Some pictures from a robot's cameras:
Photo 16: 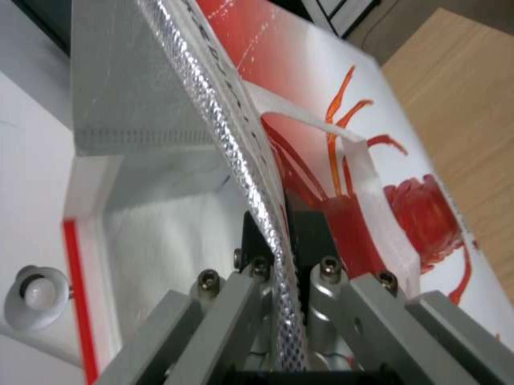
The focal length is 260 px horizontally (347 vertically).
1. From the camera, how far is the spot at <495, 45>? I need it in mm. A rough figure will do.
~436 mm
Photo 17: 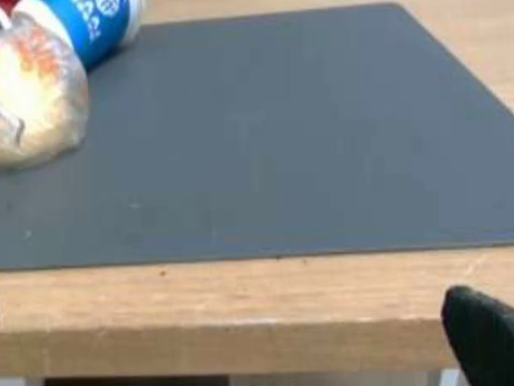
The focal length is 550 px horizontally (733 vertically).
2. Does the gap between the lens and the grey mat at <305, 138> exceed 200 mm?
yes
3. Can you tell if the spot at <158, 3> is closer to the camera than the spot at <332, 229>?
no
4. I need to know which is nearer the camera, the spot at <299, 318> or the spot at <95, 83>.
the spot at <299, 318>
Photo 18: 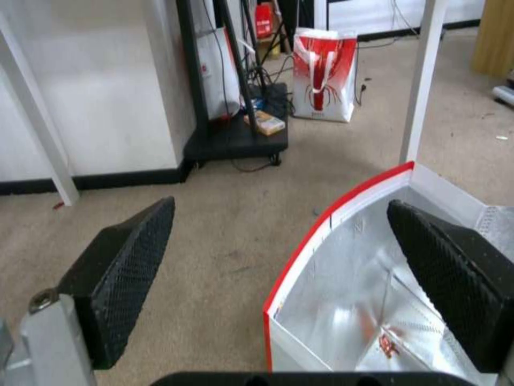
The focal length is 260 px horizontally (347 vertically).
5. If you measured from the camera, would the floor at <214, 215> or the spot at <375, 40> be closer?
the floor at <214, 215>
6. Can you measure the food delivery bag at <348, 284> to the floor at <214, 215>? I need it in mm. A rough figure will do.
~535 mm
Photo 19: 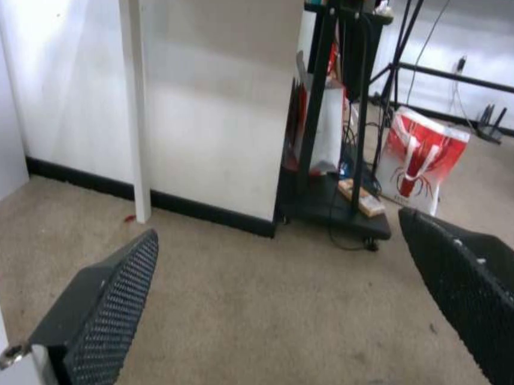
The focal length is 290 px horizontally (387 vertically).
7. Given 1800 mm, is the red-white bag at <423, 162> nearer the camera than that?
yes
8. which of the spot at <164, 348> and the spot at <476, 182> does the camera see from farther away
the spot at <476, 182>
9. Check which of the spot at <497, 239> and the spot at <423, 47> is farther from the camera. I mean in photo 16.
the spot at <423, 47>
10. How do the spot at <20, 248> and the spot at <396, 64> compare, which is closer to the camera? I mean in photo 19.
the spot at <20, 248>
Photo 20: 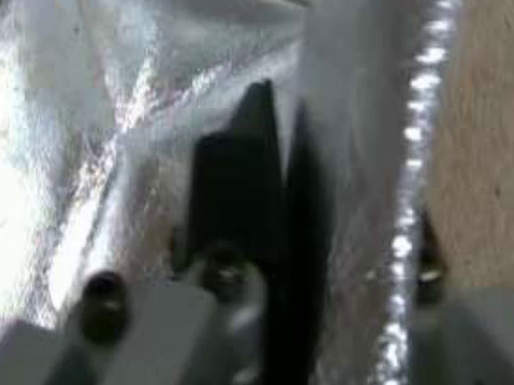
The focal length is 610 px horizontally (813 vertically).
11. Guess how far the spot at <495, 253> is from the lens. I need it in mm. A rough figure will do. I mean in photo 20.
~295 mm
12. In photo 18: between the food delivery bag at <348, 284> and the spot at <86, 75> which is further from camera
the spot at <86, 75>
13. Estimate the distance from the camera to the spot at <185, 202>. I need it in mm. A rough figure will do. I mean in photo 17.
~280 mm
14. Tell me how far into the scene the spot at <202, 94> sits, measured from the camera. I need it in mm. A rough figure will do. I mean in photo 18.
~966 mm
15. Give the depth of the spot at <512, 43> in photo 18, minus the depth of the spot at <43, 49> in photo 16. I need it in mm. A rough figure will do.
565 mm
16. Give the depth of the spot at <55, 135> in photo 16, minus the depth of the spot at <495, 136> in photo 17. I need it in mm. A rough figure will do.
412 mm
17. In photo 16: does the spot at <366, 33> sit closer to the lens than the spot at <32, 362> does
no
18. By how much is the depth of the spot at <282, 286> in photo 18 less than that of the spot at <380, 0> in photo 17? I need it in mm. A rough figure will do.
358 mm
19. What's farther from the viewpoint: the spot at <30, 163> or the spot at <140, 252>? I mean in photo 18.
the spot at <30, 163>
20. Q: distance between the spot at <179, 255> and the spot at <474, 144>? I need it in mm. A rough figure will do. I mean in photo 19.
~2424 mm
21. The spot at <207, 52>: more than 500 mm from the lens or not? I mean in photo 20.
no
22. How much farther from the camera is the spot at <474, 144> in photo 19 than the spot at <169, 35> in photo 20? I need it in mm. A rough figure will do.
1962 mm
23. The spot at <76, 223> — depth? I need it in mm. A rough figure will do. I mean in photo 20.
~304 mm
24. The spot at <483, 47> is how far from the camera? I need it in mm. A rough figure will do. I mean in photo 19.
~2467 mm
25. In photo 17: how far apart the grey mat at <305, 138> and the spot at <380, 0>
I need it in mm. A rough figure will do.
~298 mm
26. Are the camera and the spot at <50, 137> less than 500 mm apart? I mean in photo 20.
yes
